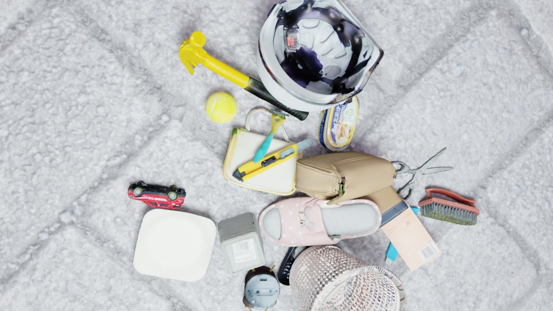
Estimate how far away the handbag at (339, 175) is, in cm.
83.3
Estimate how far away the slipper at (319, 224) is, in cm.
88.1
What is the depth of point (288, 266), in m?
0.922
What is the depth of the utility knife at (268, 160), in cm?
83.4
